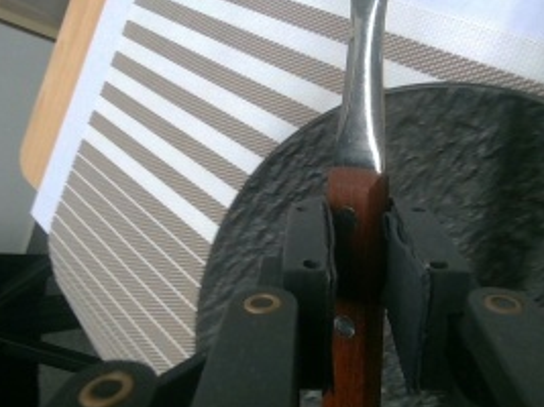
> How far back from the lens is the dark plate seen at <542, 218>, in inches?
I'd estimate 5.5 inches.
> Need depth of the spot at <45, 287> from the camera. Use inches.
51.4 inches, roughly.
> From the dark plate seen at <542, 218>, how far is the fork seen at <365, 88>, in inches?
~3.6 inches
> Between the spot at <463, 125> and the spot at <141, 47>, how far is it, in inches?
Around 8.9 inches, point to point.
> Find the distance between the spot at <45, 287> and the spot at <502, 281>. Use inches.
approx 54.2 inches
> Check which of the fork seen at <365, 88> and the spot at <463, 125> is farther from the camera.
The spot at <463, 125>.
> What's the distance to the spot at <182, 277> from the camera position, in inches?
10.4 inches, roughly.
